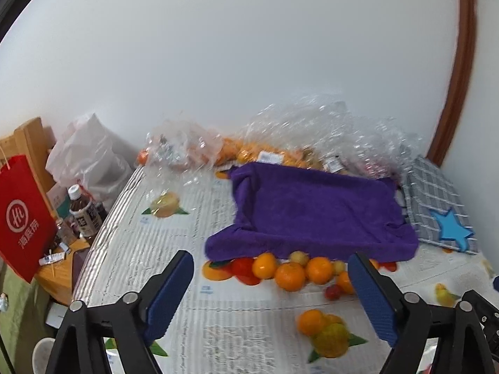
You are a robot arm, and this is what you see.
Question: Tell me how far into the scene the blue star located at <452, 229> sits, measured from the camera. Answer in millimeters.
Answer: Somewhere near 387 millimeters.

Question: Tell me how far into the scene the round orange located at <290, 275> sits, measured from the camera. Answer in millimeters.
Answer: Somewhere near 262 millimeters.

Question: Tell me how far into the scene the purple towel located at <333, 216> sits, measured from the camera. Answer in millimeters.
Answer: Somewhere near 401 millimeters.

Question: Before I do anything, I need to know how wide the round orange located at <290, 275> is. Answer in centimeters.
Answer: About 4.2 centimeters, judging by the image.

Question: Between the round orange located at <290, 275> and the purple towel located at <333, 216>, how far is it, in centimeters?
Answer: 17.9 centimeters or so.

